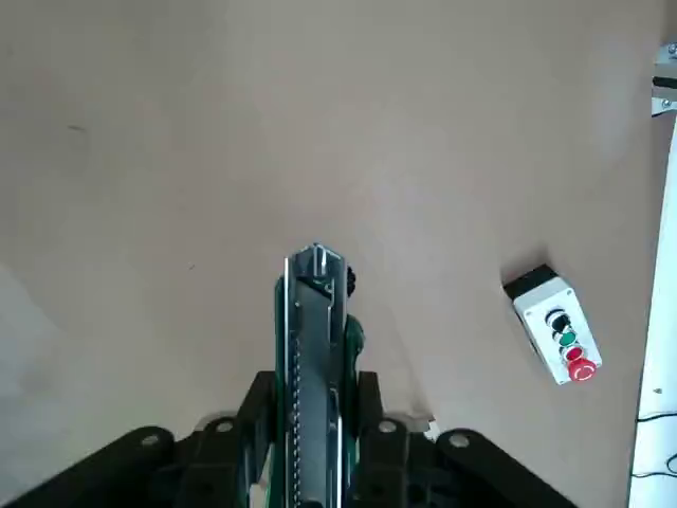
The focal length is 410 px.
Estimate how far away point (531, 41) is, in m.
0.445
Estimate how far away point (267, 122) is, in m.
0.461
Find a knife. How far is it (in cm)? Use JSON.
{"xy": [310, 360], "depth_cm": 14.3}
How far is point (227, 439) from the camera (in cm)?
10.2
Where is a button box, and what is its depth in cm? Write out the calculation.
Position in the image: (552, 337)
Opposite edges: (529, 271), (584, 380)
Apparent size = sqrt((584 - 529)**2 + (380 - 271)**2) = 122 px
Actual size ~ 17.7 cm
Depth = focal length * actual size / apparent size = 410 * 17.7 / 122 = 59.5 cm
